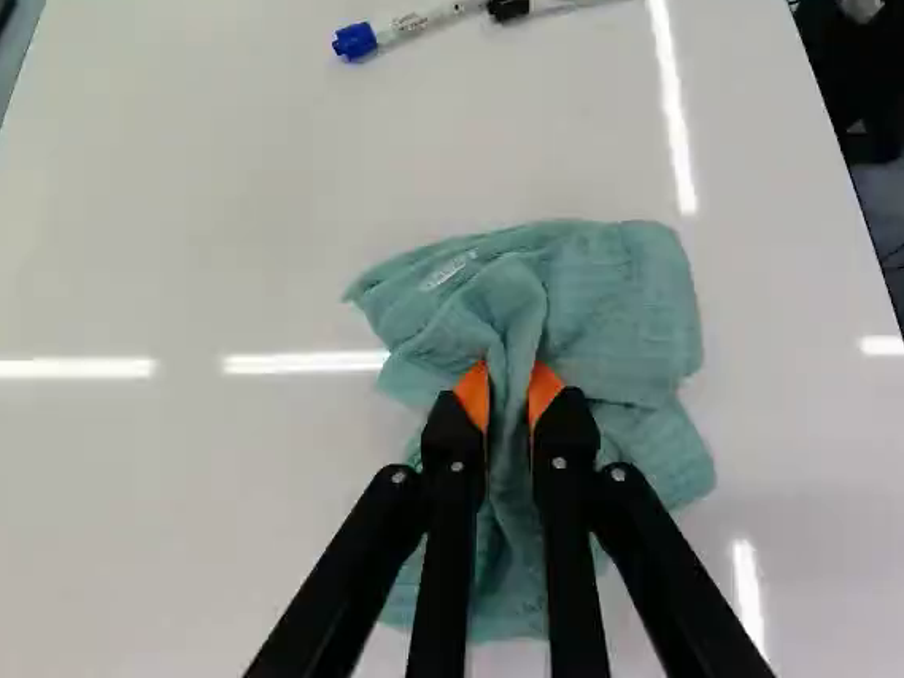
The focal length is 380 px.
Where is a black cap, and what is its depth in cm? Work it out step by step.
Pixel: (510, 3)
Opposite edges: (488, 8), (529, 1)
Size in the image = sqrt((529 - 488)**2 + (8 - 1)**2) = 42 px
Physical size ~ 3.0 cm
Depth = focal length * physical size / size in the image = 380 * 3.0 / 42 = 27.1 cm
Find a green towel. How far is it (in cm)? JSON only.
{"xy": [588, 297], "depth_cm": 20.1}
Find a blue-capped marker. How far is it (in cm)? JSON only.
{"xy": [358, 38], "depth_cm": 26.2}
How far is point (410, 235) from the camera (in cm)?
24.0
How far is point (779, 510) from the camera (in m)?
0.199
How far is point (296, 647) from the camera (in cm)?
8.0
